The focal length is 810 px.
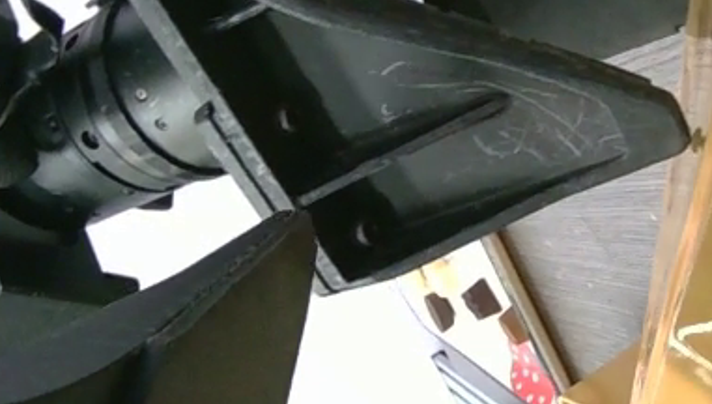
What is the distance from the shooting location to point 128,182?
0.240 meters

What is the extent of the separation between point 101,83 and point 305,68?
0.073 metres

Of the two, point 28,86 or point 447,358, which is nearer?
point 28,86

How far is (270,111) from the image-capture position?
169mm

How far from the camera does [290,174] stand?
0.554ft

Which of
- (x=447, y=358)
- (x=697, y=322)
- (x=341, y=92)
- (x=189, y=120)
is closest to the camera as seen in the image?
(x=697, y=322)

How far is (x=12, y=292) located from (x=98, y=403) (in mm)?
188

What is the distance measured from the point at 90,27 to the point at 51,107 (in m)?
0.025

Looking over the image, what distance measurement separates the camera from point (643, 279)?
0.329 metres

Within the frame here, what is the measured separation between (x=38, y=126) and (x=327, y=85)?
0.341ft

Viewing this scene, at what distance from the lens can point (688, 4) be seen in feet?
0.645

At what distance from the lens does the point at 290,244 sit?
13.2 cm

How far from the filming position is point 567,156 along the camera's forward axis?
0.156m

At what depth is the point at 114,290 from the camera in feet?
0.891

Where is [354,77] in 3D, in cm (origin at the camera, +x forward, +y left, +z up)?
(16.6, 0.0, 2.5)

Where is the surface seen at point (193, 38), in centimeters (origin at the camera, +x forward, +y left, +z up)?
(16.1, 3.1, 3.2)

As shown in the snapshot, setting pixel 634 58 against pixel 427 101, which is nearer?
pixel 427 101

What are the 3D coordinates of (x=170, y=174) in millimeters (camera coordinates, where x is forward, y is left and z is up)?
(234, 49, 8)

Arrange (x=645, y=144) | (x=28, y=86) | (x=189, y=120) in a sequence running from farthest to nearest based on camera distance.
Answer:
1. (x=28, y=86)
2. (x=189, y=120)
3. (x=645, y=144)

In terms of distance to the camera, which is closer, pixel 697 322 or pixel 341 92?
pixel 697 322

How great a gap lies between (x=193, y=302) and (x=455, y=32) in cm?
7.6

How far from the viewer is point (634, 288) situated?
34.2cm

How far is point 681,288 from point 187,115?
0.491 feet
